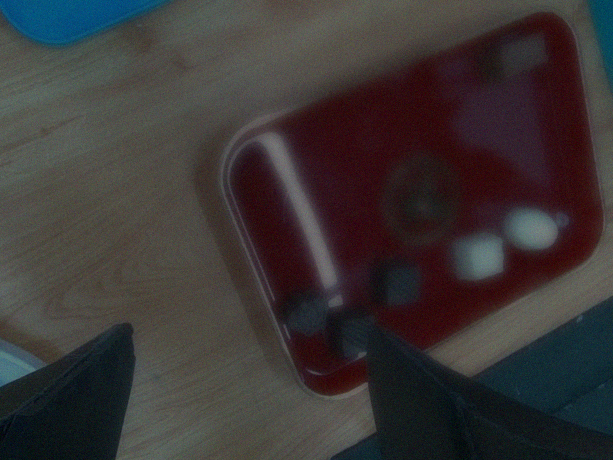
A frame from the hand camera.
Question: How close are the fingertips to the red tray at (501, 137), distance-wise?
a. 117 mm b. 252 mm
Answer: b

